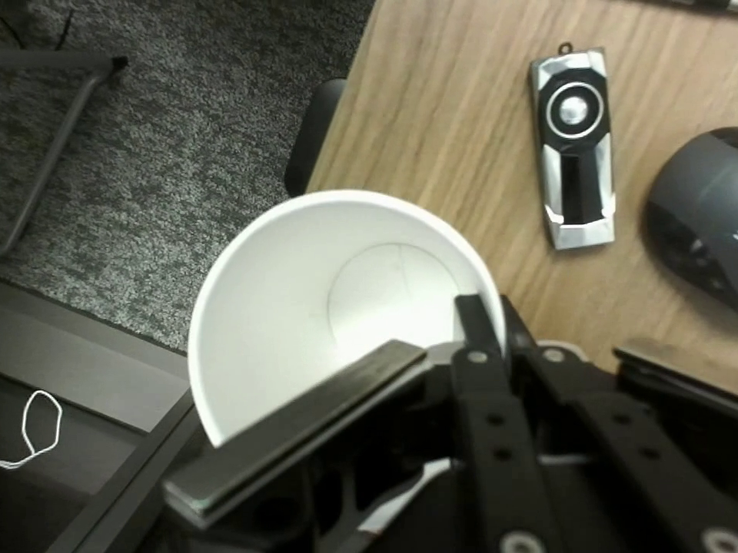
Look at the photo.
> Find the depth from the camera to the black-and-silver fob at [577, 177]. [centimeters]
roughly 23.4 centimeters
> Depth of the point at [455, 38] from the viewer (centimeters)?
roughly 23.9 centimeters
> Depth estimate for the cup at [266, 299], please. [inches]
roughly 7.8 inches
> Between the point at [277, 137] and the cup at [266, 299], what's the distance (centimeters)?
roughly 82.5 centimeters
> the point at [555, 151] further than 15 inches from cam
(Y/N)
N
